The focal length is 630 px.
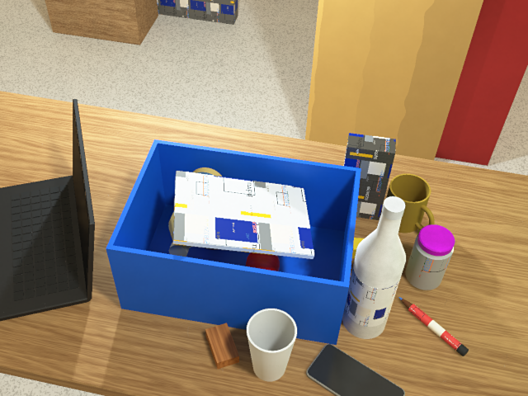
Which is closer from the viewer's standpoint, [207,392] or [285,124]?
[207,392]

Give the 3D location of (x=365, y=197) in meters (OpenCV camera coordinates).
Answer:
(0.196, -0.001, 1.218)

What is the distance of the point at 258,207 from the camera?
1.075 m

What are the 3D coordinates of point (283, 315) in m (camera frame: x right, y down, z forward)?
(0.030, 0.183, 0.976)

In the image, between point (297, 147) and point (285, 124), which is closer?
point (297, 147)

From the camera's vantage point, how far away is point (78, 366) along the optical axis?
3.365 ft

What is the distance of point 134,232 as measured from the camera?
108.4cm

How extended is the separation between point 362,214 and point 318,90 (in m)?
1.369

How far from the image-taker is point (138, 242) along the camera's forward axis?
1.117 meters

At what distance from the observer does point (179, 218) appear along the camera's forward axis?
1012mm

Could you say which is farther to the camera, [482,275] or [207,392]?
[482,275]

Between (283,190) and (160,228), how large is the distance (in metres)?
0.269

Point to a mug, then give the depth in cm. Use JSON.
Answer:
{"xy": [412, 193], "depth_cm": 125.8}

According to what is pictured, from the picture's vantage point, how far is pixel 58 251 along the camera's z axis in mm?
1170

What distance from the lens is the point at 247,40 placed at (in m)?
3.333

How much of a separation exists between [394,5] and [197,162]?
1.343 metres

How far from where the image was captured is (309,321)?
102.6 centimetres

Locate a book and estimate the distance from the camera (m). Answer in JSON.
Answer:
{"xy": [241, 215], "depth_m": 1.051}

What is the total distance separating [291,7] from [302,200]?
8.845ft
